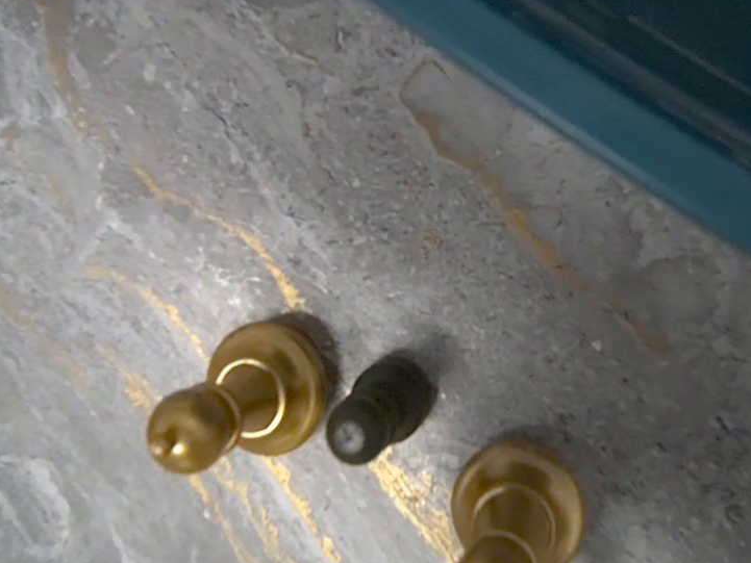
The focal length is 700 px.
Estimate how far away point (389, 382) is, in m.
0.131
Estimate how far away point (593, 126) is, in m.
0.067
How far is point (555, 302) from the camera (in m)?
0.135
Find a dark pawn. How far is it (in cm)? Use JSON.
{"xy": [385, 409], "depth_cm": 12.2}
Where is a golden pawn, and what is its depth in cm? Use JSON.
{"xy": [260, 400], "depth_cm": 13.1}
